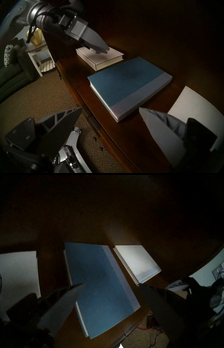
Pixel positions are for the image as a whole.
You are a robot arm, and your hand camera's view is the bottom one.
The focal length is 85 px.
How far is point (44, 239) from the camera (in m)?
0.192
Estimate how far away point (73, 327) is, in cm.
15.0
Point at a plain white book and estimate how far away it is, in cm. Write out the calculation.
Position in the image: (136, 261)
Edge pixels: (127, 245), (149, 279)
Size in the image = √((149 − 127)² + (279 − 245)²) = 40 px
Physical size ≈ 18.5 cm
Depth = focal length × physical size ÷ size in the image = 85 × 18.5 ÷ 40 = 39.3 cm
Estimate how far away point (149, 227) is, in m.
0.382
